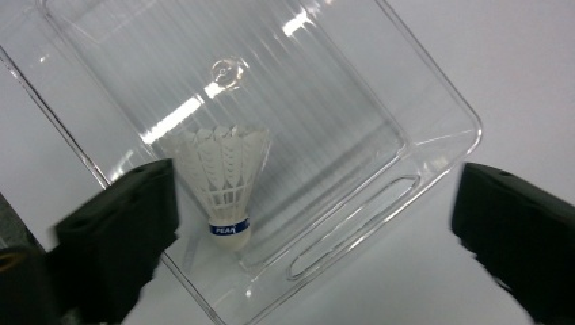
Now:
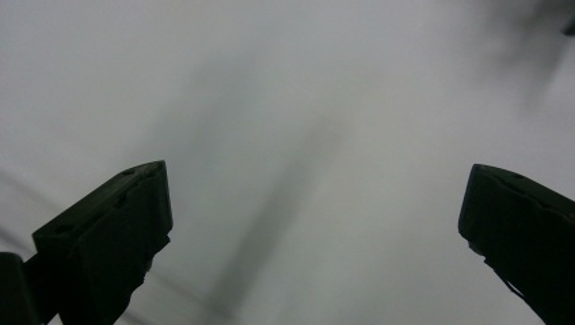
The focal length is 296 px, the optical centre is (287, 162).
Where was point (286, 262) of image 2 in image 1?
[466, 108]
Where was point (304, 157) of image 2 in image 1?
[520, 18]
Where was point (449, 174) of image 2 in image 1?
out of view
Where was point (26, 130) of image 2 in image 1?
out of view
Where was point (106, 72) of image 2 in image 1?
out of view
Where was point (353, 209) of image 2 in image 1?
[546, 86]
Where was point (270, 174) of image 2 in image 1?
[481, 21]
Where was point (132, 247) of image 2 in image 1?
on the gripper
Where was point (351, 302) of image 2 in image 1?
[510, 168]
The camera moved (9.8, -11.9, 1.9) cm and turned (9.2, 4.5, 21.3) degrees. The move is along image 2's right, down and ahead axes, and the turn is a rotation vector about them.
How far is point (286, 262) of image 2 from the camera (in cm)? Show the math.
In image 1: (466, 108)
Lens distortion: small
Without the rotation = (466, 108) rotated by (-9.2, -4.5, -21.3) degrees = (410, 104)
Parallax in y = 104 - 262 = -158 px
Pixels from centre = 104 - 162 = -58 px
Depth = (focal length × move down - pixels from centre × move ahead) / parallax = (296 × (-11.9) - (-58) × 1.9) / (-158) = (-3522.4 - (-110.2)) / (-158) = -3412.2 / (-158) = 21.6 cm
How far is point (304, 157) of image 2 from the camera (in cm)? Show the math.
In image 1: (520, 18)
Lens distortion: small
Without the rotation = (520, 18) rotated by (-9.2, -4.5, -21.3) degrees = (419, 17)
Parallax in y = 17 - 157 = -140 px
Pixels from centre = 17 - 162 = -145 px
Depth = (focal length × move down - pixels from centre × move ahead) / parallax = (296 × (-11.9) - (-145) × 1.9) / (-140) = (-3522.4 - (-275.5)) / (-140) = -3246.9 / (-140) = 23.2 cm
